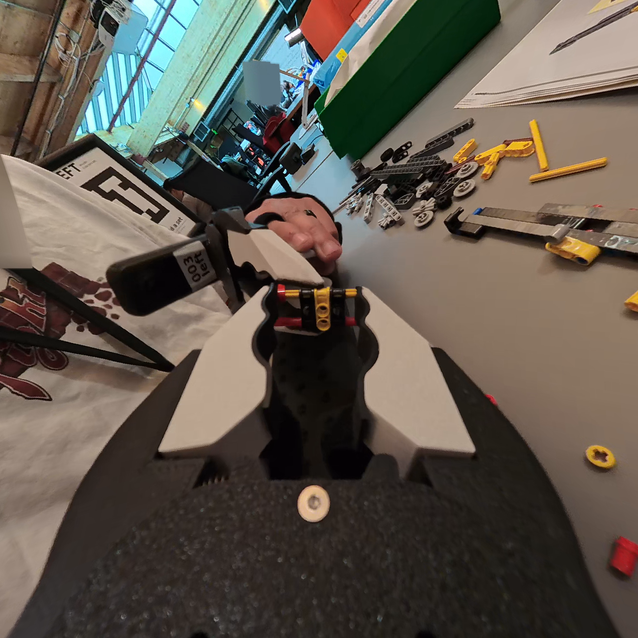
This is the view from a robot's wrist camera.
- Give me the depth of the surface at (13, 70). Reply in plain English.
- Looking through the camera, the surface at (13, 70) is about 123.8 inches away.
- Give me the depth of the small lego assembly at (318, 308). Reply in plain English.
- Looking through the camera, the small lego assembly at (318, 308) is about 5.6 inches away.
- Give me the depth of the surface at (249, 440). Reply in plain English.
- Looking through the camera, the surface at (249, 440) is about 2.7 inches away.
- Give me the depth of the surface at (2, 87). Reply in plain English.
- Looking through the camera, the surface at (2, 87) is about 129.2 inches away.
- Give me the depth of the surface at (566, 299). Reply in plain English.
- Looking through the camera, the surface at (566, 299) is about 5.6 inches away.
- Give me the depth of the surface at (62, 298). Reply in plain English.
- Looking through the camera, the surface at (62, 298) is about 9.3 inches away.
